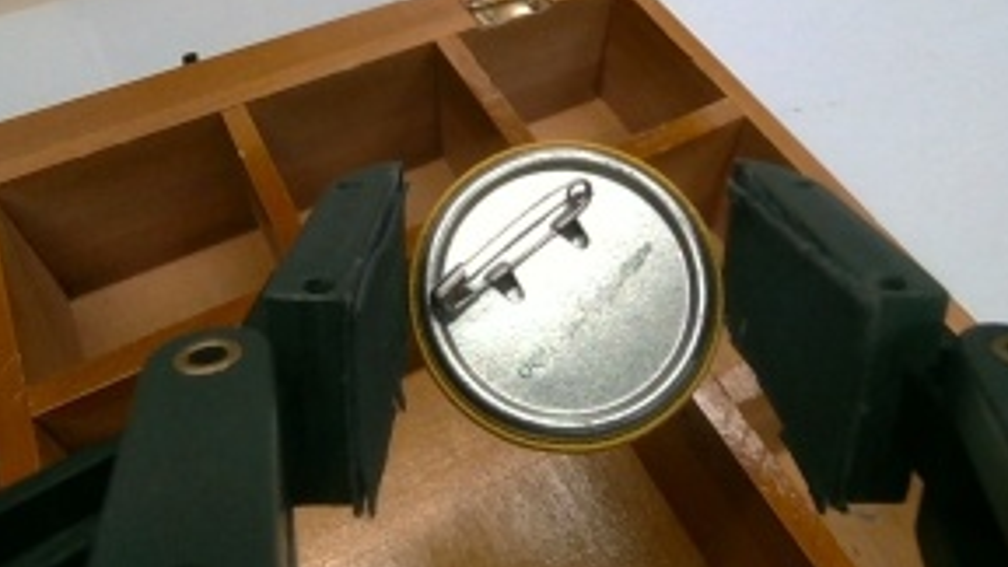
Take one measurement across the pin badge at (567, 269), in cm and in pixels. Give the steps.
True span: about 3.7 cm
Opposite edges: (567, 145), (567, 449)
Span in pixels = 449 - 145 = 304 px
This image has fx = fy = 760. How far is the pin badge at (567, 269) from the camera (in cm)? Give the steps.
Depth = focal length * true span / span in pixels = 760 * 3.7 / 304 = 9.2 cm
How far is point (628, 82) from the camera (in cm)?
25.7
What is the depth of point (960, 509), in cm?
6.2
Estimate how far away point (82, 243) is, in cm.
20.9
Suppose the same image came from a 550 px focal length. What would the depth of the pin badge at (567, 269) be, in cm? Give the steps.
Depth = focal length * true span / span in pixels = 550 * 3.7 / 304 = 6.7 cm
